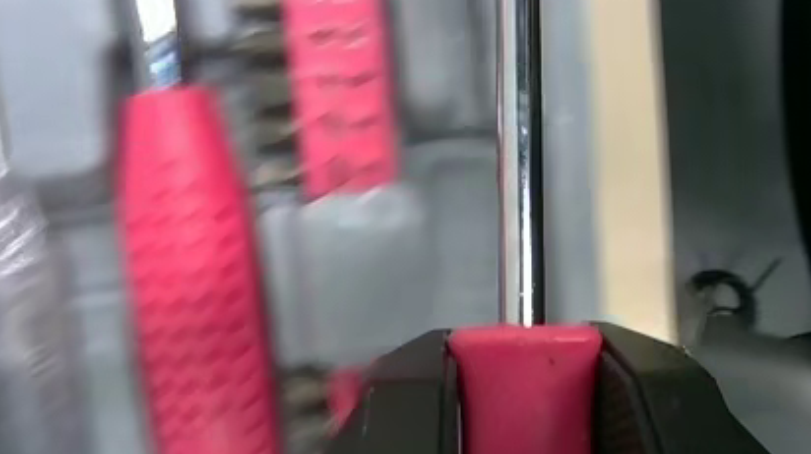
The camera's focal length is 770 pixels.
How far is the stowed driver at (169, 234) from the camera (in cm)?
13.1
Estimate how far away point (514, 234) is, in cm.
9.4
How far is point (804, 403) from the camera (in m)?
0.269
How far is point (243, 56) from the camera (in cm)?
13.5
